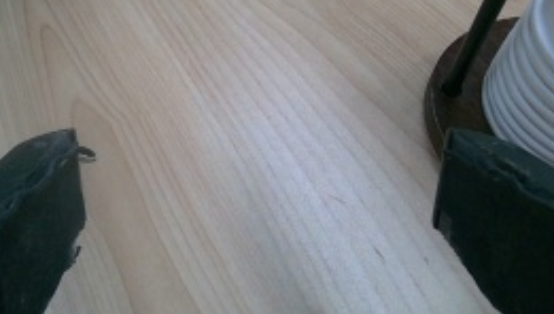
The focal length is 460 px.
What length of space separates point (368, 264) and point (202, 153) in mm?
81

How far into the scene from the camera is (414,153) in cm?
20.3

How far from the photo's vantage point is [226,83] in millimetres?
219

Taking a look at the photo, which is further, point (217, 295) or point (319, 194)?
point (319, 194)

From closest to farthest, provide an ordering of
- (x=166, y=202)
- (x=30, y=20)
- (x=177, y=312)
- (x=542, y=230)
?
1. (x=542, y=230)
2. (x=177, y=312)
3. (x=166, y=202)
4. (x=30, y=20)

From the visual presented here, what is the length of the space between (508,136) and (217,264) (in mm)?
121

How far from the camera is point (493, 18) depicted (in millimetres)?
163

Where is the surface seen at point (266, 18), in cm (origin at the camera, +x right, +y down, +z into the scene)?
(-0.6, -7.3, 24.0)

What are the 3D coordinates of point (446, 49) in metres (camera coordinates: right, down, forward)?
(0.075, -0.048, 0.214)

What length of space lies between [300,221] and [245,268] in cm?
2.9

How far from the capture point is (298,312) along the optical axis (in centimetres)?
17.2

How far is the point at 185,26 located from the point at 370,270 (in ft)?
0.491

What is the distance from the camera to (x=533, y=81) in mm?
165

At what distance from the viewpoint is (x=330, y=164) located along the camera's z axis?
200mm

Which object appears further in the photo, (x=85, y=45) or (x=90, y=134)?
(x=85, y=45)

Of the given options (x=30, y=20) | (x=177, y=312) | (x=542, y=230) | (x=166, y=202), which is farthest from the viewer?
(x=30, y=20)

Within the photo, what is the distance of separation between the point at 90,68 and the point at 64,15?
4.5 centimetres

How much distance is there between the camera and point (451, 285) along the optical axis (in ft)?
0.584

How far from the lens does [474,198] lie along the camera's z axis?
0.090m

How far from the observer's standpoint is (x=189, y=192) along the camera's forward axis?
0.192 m

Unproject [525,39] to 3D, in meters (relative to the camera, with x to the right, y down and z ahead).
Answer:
(0.085, -0.041, 0.167)

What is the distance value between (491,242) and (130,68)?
18.6cm

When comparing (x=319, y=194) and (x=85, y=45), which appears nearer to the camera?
(x=319, y=194)
